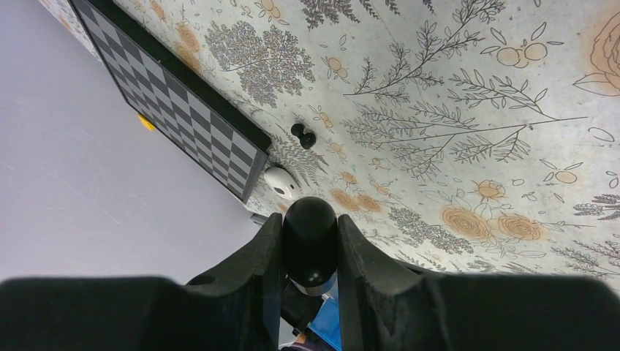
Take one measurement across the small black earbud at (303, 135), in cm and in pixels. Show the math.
True span: about 2.6 cm
Opposite edges: (293, 125), (313, 145)
Apparent span = sqrt((313 - 293)^2 + (145 - 125)^2) = 28 px
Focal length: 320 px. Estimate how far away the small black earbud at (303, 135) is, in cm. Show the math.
Distance from the camera = focal length * true span / apparent span = 320 * 2.6 / 28 = 29.7 cm
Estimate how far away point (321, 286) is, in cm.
14.0
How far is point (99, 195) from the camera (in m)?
0.660
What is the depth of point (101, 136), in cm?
65.7
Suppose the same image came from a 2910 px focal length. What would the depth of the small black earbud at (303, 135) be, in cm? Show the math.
Distance from the camera = focal length * true span / apparent span = 2910 * 2.6 / 28 = 270.2 cm
